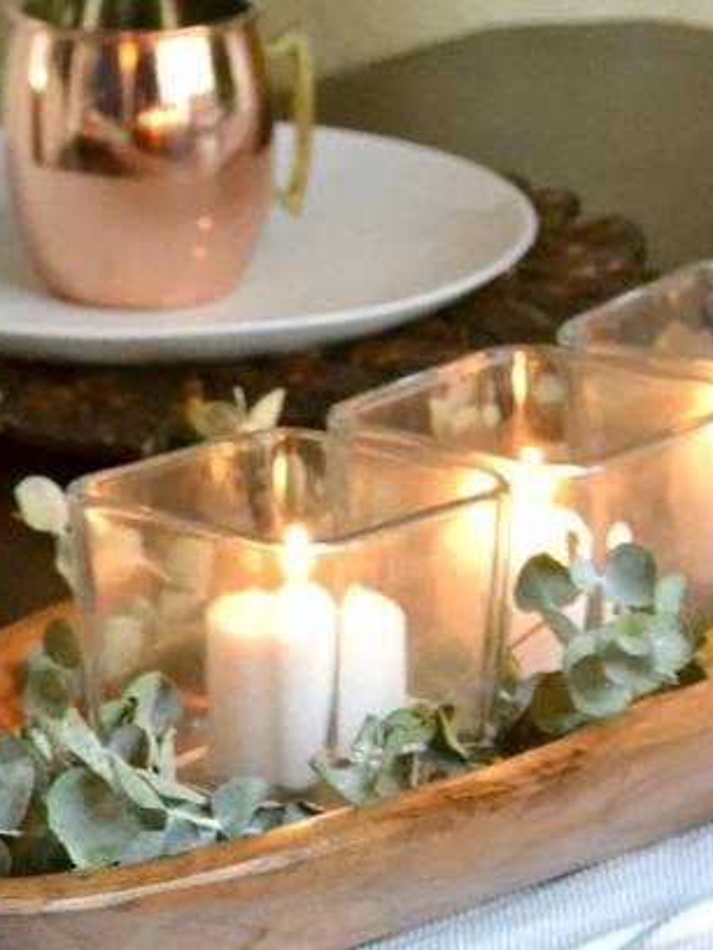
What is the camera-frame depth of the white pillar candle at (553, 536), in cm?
167.7
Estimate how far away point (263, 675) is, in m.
1.601
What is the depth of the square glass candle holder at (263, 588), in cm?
161.5
